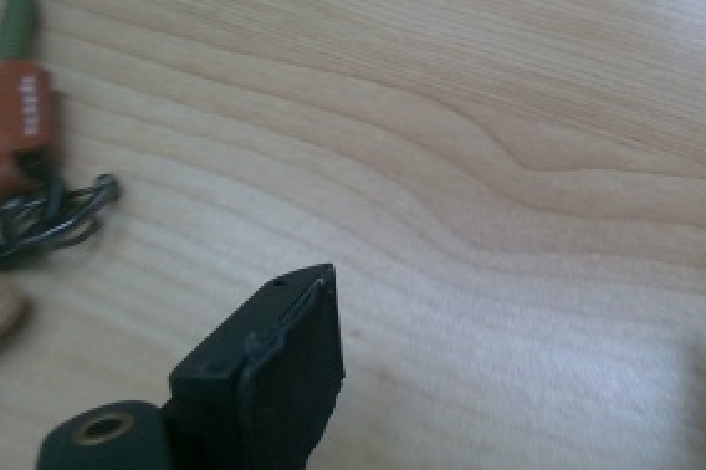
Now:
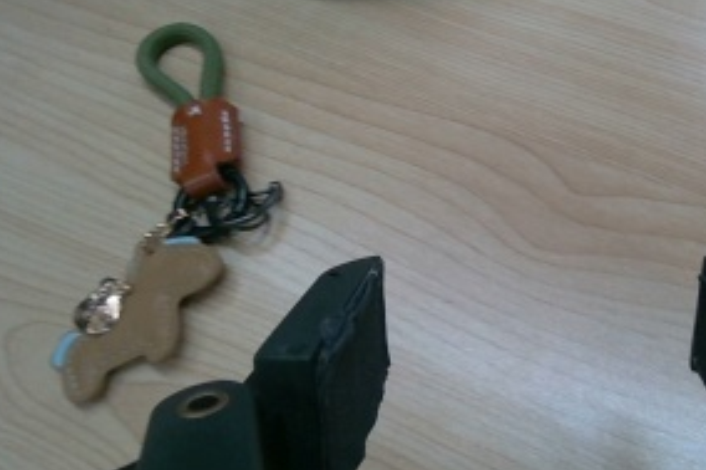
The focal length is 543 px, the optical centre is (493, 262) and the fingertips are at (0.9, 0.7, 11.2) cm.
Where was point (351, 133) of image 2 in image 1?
[216, 101]
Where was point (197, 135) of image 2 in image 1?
out of view
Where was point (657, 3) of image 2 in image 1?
out of view
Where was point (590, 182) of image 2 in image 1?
[544, 152]
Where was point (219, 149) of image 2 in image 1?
[17, 131]
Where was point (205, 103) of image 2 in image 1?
out of view
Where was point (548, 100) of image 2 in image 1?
[482, 44]
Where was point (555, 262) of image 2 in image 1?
[501, 265]
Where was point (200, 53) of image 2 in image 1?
out of view
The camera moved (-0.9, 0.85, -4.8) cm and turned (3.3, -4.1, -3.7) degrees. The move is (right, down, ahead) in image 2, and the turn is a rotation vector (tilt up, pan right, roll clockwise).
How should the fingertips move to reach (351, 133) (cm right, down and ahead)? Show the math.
Match in image 1: (216, 101)
Lens distortion: small
Without the rotation = (216, 101) rotated by (-3.3, 4.1, 3.7) degrees = (276, 124)
Disparity in x = 276 − 351 = -75 px
Pixels from centre = 276 − 493 = -217 px
Depth = (focal length × move right − pixels from centre × move ahead) ÷ disparity = (543 × (-0.9) − (-217) × (-4.8)) ÷ (-75) = (-488.7 − 1041.6) ÷ (-75) = -1530.3 ÷ (-75) = 20.4 cm
Right of the camera = (x − centre x) × depth ÷ focal length = (351 − 493) × 20.4 ÷ 543 = -5.3 cm
Down from the camera = (y − centre y) × depth ÷ focal length = (133 − 262) × 20.4 ÷ 543 = -4.8 cm
Offset = (right, down, depth) − fingertips = (-5.3, -4.8, 20.4) − (0.9, 0.7, 11.2) = (-6.2, -5.5, 9.2) cm
Between the fingers? no
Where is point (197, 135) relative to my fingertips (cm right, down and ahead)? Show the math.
Match in image 1: out of view, so can't triangulate
Depth ≈ 19.4 cm
Right of the camera = (x − centre x) × depth ÷ focal length = (197 − 493) × 19.4 ÷ 543 = -10.6 cm
Down from the camera = (y − centre y) × depth ÷ focal length = (135 − 262) × 19.4 ÷ 543 = -4.5 cm
Offset = (right, down, depth) − fingertips = (-10.6, -4.5, 19.4) − (0.9, 0.7, 11.2) = (-11.5, -5.2, 8.2) cm
Between the fingers? no
